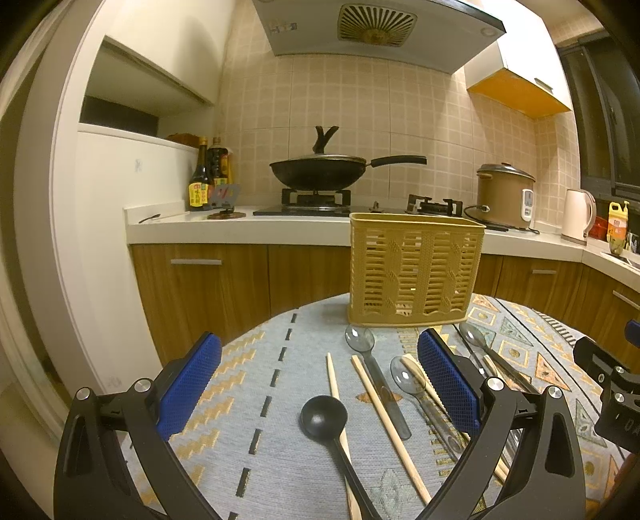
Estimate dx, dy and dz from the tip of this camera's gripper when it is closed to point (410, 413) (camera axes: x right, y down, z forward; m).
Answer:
(0.081, 0.097, 0.047)

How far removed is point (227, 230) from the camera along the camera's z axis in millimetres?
489

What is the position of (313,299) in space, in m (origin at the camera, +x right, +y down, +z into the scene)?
(-0.015, 0.078, 0.546)

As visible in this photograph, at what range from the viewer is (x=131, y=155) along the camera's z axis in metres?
0.465

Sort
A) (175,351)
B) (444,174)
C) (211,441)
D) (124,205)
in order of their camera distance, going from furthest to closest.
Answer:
(444,174) > (175,351) > (124,205) > (211,441)

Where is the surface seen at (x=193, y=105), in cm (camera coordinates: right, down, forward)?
(-57.6, -72.7, 83.7)

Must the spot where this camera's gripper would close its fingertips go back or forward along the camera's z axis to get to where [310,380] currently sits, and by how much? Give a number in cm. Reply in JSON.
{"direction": "forward", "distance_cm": 9.7}

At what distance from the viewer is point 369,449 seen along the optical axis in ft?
0.483

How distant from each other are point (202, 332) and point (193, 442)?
48.7cm

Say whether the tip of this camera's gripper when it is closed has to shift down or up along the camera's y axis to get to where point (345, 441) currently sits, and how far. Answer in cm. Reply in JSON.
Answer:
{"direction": "down", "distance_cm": 10.4}

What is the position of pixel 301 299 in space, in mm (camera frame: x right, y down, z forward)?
(-40, 76, 547)

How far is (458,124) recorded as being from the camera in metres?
0.913

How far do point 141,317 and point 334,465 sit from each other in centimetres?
67.2

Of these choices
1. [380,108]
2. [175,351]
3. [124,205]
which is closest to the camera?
[124,205]

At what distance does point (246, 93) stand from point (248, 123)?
0.163 meters

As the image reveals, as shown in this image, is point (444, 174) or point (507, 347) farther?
point (444, 174)

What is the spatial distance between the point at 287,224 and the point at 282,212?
11.0 centimetres

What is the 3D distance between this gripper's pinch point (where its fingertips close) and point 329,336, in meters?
0.181

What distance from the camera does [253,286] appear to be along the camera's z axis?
0.537 metres

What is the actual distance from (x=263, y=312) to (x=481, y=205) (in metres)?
0.897

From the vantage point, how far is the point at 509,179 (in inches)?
26.40

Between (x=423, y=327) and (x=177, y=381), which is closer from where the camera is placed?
(x=177, y=381)

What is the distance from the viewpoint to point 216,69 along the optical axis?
2.609 feet

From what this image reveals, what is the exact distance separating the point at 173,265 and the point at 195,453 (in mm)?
491

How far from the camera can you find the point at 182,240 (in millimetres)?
498

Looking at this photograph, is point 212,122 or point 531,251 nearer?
point 531,251

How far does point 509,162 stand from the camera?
94.2cm
